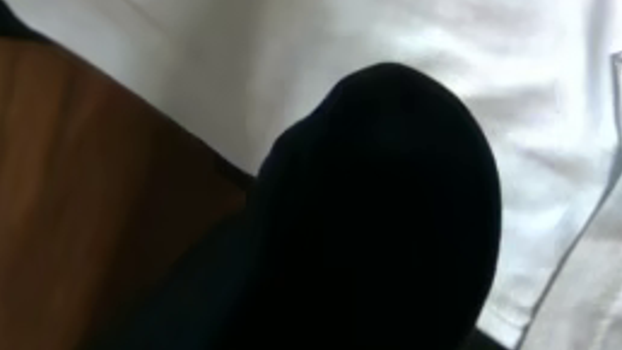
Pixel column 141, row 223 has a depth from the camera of 28.2 centimeters.
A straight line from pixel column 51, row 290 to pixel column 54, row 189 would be 3.9 centimeters long.
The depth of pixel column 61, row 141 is 28.6 centimeters.
